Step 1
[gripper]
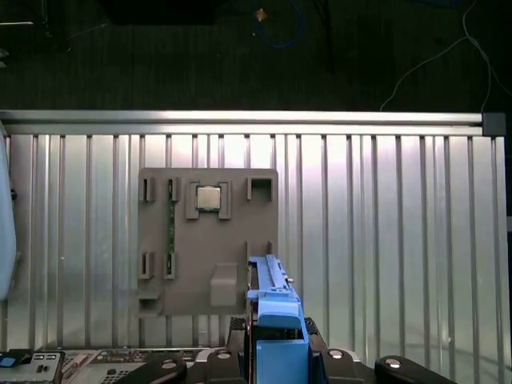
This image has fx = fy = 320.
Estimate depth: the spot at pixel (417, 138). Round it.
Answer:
~50 cm
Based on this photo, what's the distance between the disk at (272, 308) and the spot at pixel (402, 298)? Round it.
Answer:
~44 cm
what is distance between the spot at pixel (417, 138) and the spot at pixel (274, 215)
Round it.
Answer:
~26 cm
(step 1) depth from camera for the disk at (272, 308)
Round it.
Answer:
~13 cm
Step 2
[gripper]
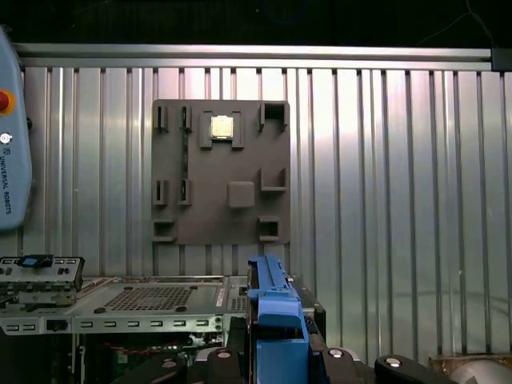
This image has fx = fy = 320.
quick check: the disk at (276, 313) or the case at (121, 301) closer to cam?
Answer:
The disk
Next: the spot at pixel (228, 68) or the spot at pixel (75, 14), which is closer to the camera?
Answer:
The spot at pixel (228, 68)
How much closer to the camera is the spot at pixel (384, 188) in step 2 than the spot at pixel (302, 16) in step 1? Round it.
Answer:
83 cm
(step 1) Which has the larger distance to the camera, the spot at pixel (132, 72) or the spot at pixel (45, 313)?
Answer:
The spot at pixel (132, 72)
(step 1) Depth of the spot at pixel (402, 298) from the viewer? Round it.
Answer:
~49 cm
